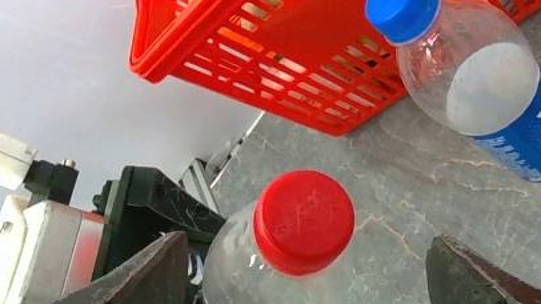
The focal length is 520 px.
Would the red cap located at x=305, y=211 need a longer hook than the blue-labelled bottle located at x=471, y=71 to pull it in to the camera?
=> no
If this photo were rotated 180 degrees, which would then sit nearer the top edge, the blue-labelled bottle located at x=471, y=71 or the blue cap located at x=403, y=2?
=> the blue-labelled bottle
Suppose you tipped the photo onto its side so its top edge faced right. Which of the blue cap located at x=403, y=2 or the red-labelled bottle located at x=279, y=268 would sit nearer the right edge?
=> the blue cap
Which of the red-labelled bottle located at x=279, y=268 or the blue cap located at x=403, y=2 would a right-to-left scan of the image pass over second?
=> the red-labelled bottle
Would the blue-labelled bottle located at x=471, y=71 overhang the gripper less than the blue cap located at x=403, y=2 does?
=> no
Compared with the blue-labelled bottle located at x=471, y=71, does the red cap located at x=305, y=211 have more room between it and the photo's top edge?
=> yes
